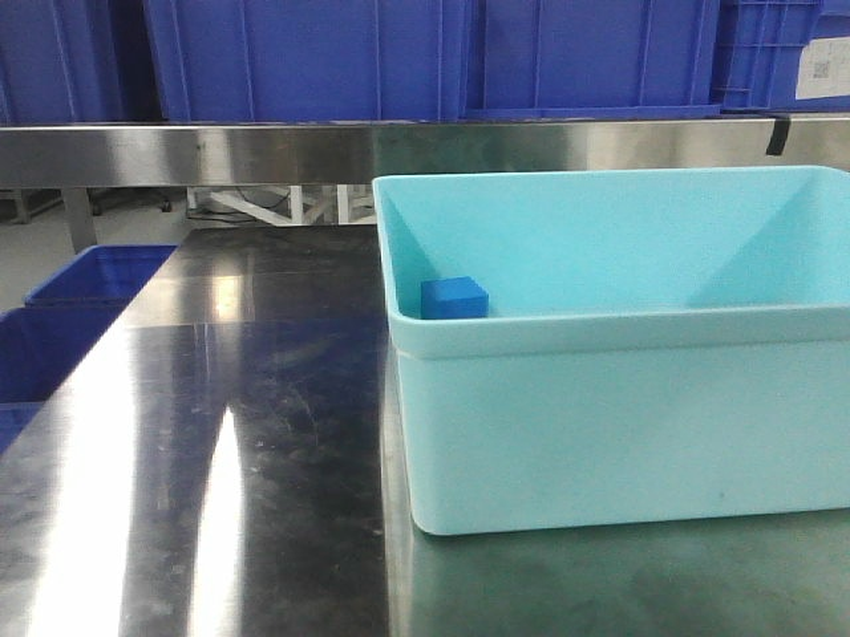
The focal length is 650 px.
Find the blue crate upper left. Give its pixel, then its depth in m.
(59, 57), 0.661 m
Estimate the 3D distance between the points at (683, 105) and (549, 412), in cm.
74.3
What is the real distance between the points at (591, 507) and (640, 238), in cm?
25.5
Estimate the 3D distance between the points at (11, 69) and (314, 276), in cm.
36.5
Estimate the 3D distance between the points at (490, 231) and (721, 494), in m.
0.241
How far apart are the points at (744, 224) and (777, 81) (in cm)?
52.4
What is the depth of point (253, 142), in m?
0.649
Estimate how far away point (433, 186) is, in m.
0.446
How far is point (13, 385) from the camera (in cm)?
104.9
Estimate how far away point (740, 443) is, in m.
0.261
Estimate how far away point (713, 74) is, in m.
0.881
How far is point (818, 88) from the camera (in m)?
0.878
